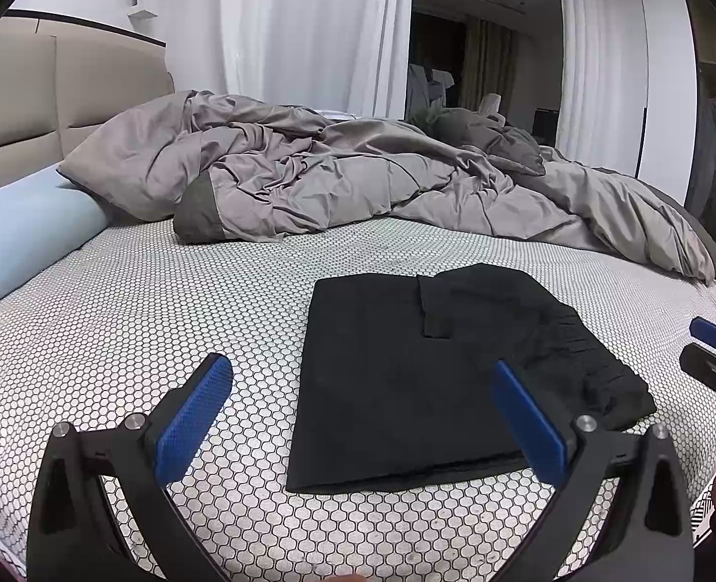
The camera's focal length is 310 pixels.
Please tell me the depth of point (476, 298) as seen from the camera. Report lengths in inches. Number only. 13.3
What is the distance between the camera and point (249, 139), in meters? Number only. 0.677
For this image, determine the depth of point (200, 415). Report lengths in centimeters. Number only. 8.6
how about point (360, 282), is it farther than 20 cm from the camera yes
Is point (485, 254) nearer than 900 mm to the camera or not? yes
